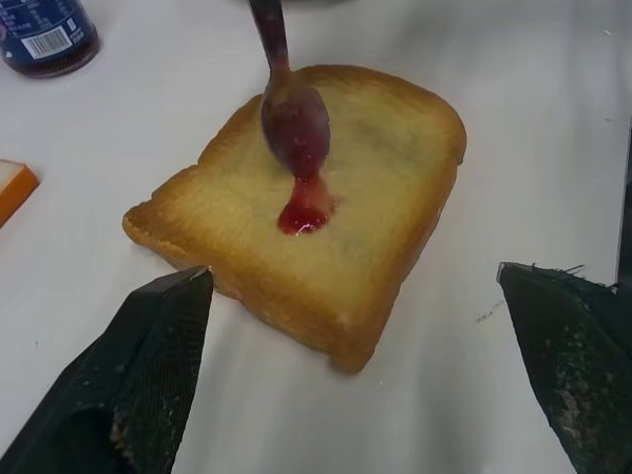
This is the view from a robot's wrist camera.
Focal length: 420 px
For this photo, is the spot at pixel (x=456, y=360) or the spot at pixel (x=291, y=178) closer to the camera?
Answer: spot at pixel (x=456, y=360)
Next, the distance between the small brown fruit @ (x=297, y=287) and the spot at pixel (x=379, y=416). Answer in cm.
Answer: Small brown fruit not found
How far is the bread slice @ (x=350, y=234) from me, looking through this camera? Answer in cm.
Answer: 16.2
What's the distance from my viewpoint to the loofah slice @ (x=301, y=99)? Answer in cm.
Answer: No loofah slice in this image
Which is further into the scene, the spot at pixel (x=260, y=285) or the spot at pixel (x=34, y=166)?
Answer: spot at pixel (x=34, y=166)
